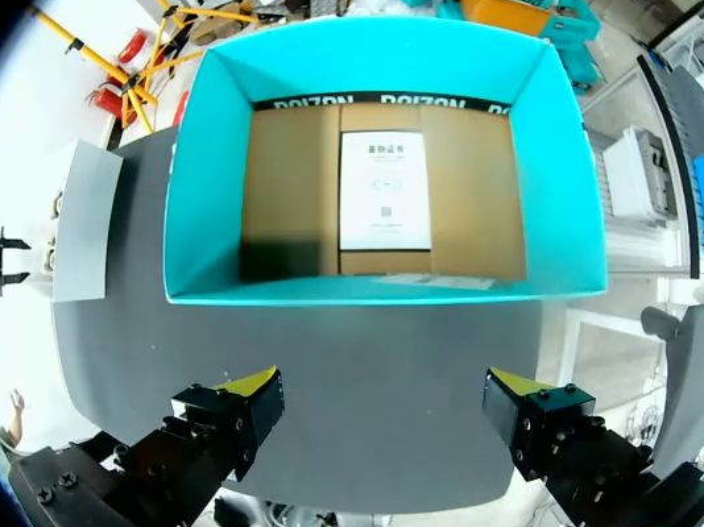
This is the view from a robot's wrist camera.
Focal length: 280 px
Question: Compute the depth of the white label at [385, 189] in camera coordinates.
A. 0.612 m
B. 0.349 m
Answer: B

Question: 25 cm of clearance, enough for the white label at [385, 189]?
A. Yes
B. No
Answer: A

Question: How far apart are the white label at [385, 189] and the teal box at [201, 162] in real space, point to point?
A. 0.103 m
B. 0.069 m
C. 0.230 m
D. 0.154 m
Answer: C

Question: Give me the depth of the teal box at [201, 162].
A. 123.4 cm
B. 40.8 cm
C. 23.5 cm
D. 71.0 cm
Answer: C

